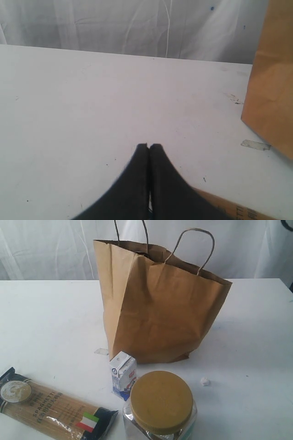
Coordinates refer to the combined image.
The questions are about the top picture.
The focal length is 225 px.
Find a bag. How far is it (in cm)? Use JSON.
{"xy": [273, 82], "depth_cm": 38.4}
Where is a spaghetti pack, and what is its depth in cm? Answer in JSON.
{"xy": [229, 208], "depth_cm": 26.2}
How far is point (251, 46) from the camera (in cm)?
78.4
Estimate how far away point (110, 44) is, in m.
0.800
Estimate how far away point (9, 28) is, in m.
0.779
